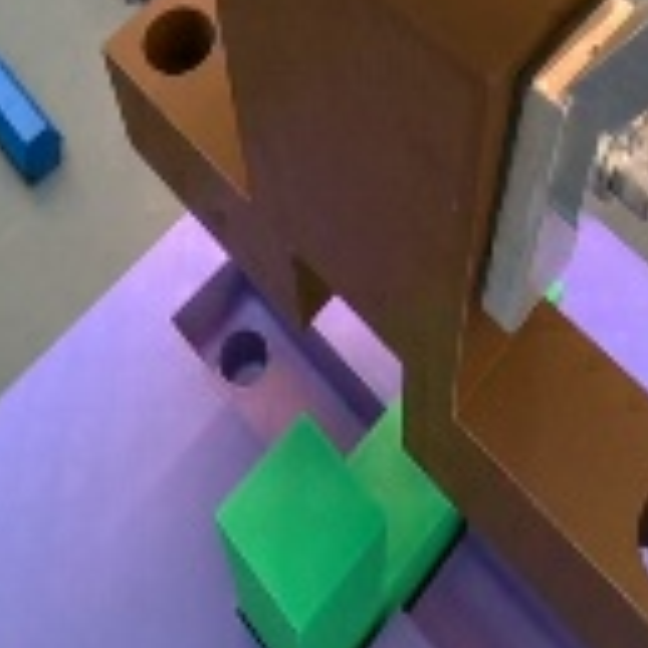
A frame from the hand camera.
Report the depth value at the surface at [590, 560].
About 15cm.
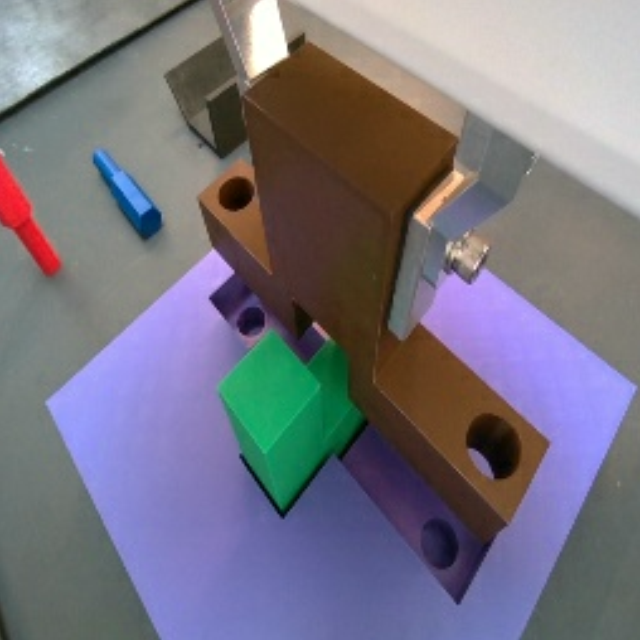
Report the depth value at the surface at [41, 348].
About 30cm.
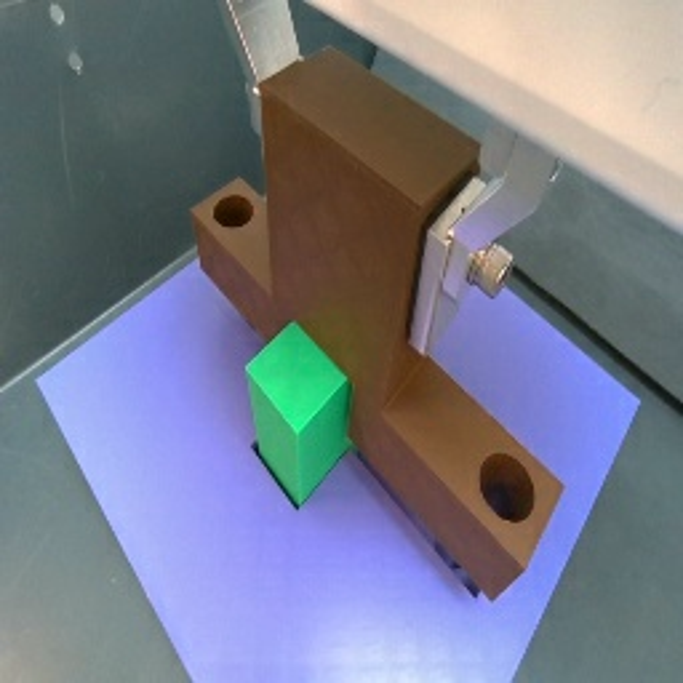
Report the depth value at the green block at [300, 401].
About 15cm.
